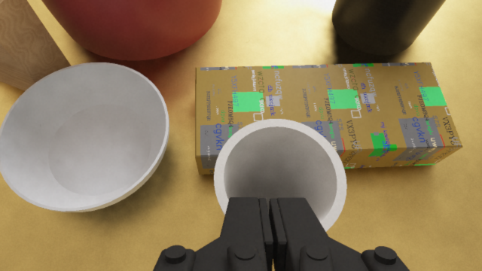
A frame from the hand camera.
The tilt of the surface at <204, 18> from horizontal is 84°.
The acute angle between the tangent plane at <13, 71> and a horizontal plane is 90°.
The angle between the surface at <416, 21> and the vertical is 1°.
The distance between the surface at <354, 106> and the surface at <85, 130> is 17.8cm.
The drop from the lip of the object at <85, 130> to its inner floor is 2.7cm.
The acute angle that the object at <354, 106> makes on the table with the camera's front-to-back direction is 82°.
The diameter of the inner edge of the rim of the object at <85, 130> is 9.4cm.
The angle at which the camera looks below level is 64°.
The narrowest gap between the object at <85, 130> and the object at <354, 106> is 1.6cm.
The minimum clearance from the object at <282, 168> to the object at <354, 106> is 1.1cm.
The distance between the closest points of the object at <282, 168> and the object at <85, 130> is 4.5cm.
